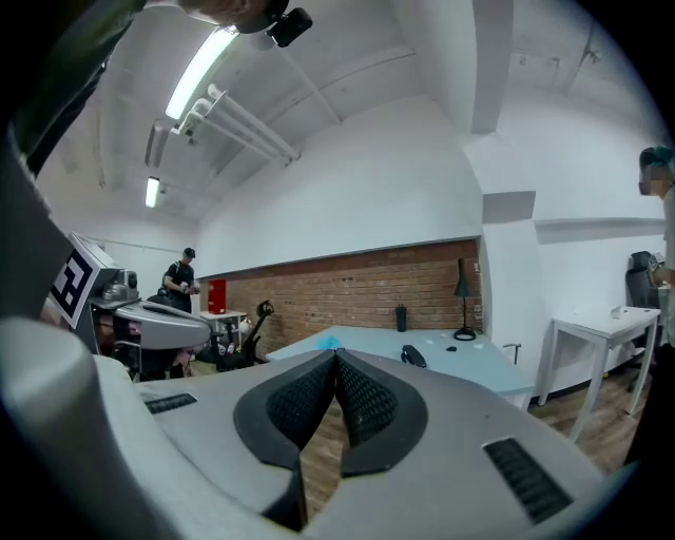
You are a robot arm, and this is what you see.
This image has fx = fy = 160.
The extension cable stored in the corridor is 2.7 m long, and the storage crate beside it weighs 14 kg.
Q: checking depth order, the point at 412,357 or the spot at pixel 371,274 nearer the camera?
A: Pretty sure it's the point at 412,357.
Q: Find the depth of the spot at pixel 247,220.
A: 2.24 meters.
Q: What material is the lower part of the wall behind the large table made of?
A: Red-brown brick
Q: Which would the camera see as farther away: the spot at pixel 407,146 or the spot at pixel 285,249?
A: The spot at pixel 285,249 is farther.
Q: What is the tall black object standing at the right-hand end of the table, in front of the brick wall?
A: A desk lamp
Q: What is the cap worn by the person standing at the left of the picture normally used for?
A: Covering and shading the head
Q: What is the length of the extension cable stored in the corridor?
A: The extension cable is 2.7 m long.
